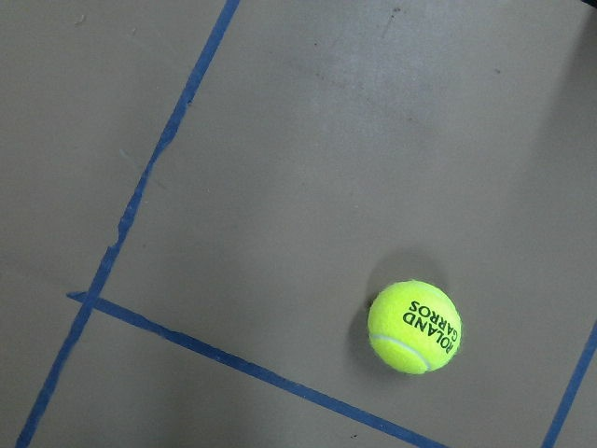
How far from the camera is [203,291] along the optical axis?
0.352 m

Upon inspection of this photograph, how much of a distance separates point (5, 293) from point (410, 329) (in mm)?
315

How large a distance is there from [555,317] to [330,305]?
0.195 m

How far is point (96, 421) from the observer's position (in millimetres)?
346

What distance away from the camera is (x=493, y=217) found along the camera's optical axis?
1.202 feet

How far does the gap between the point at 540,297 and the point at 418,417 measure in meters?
0.146

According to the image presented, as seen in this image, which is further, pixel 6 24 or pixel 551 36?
pixel 551 36

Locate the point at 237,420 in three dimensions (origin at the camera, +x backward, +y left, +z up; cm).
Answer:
(-35.3, 5.1, -16.2)

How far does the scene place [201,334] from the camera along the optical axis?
35.2 cm

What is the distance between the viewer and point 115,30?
1.139 feet

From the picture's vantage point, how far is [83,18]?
1.134 ft

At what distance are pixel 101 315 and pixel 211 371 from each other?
0.326ft

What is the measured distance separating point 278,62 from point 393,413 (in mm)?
308

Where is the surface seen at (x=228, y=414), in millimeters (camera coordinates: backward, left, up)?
(-353, 59, -157)

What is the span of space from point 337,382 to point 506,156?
0.780 ft

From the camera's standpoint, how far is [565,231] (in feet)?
1.214

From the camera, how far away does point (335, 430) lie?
35.8 centimetres

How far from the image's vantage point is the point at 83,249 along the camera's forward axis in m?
0.346

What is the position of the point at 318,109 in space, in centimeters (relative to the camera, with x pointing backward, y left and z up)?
(-35.7, -1.6, 9.3)

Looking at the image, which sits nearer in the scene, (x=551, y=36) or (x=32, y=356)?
(x=32, y=356)
